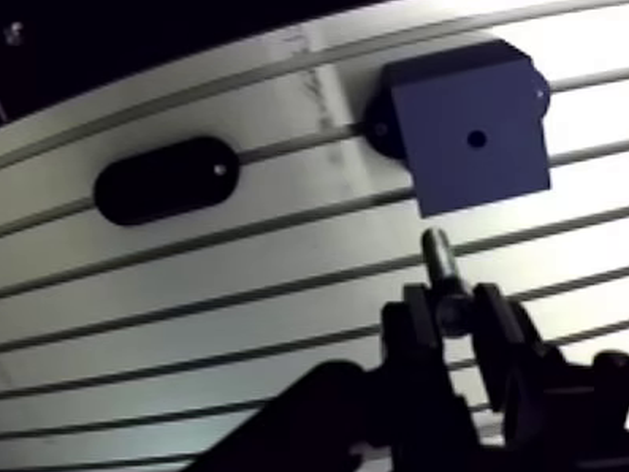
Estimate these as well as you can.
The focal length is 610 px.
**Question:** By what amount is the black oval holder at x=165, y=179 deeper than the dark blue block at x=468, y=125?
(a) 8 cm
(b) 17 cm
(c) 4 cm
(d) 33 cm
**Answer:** a

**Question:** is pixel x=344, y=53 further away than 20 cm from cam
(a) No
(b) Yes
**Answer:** b

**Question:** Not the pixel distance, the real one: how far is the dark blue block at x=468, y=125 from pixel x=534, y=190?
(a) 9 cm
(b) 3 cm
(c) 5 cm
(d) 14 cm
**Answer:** c

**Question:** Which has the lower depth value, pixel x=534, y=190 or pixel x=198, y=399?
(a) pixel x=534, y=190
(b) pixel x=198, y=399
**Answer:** a

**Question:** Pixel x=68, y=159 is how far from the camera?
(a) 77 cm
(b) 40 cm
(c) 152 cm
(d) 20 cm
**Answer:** b

